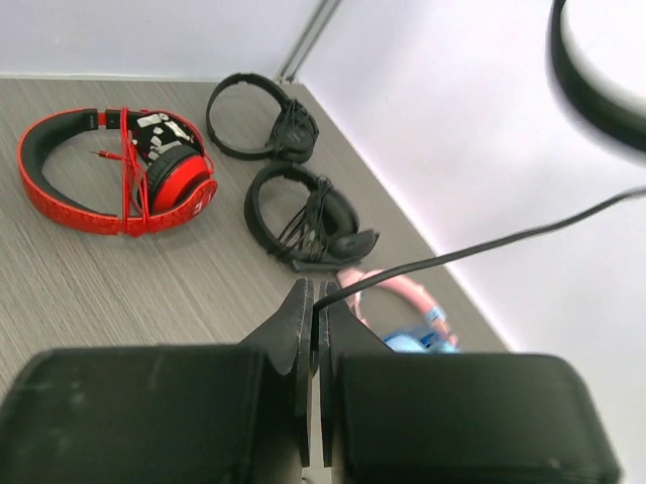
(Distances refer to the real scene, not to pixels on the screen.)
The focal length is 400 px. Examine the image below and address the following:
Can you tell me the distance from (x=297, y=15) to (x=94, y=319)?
643mm

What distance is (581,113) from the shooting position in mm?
172

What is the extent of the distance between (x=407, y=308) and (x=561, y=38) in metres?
0.489

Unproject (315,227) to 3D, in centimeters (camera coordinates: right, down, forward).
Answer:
(-1.3, -2.0, 56.4)

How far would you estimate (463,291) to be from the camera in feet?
2.428

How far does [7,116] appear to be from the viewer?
430 mm

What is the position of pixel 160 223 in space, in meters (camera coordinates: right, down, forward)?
(-0.171, -0.019, 0.412)

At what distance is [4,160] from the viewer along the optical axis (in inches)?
15.77

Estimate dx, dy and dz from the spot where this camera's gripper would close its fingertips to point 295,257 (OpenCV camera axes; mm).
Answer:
(-35, 3, 358)

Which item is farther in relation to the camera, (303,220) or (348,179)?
(348,179)

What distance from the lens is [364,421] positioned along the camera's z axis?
0.032 m

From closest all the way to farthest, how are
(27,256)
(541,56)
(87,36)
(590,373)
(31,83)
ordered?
(27,256) < (31,83) < (87,36) < (541,56) < (590,373)

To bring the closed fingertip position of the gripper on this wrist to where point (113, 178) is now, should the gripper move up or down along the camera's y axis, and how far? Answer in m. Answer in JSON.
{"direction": "up", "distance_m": 0.090}

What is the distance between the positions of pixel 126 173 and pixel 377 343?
0.409m

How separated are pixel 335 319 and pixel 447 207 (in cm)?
67.9

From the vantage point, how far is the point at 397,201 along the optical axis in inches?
30.85

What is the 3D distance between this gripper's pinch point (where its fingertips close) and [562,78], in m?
0.144

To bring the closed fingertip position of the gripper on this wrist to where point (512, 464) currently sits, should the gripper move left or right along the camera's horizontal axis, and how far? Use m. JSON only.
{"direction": "right", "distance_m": 0.017}

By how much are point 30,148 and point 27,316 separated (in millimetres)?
167

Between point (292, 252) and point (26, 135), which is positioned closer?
point (26, 135)

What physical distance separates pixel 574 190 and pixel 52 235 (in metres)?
0.694

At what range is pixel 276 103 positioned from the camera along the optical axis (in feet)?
2.413

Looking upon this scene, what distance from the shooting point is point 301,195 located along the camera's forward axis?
633 mm

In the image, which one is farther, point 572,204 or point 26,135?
point 572,204

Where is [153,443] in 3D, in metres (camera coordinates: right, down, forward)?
(-0.013, 0.015, 0.030)

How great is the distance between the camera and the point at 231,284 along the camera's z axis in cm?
46.9

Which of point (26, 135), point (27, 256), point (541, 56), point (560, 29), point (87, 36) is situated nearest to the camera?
point (560, 29)
